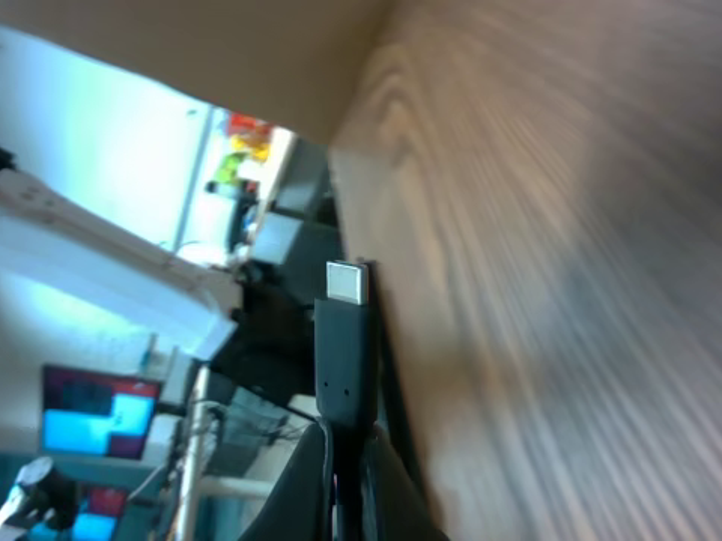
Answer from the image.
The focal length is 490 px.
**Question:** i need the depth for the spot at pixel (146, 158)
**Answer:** Around 103.3 inches

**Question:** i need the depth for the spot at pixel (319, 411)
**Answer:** Around 3.7 inches

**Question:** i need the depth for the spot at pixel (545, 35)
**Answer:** Around 14.4 inches

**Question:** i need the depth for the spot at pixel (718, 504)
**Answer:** Around 7.6 inches

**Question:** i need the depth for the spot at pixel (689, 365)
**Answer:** Around 8.5 inches

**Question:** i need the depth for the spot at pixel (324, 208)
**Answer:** Around 106.3 inches

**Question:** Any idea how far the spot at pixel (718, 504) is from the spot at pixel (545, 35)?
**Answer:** Around 12.6 inches

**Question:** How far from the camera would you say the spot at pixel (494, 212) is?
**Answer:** Around 14.8 inches

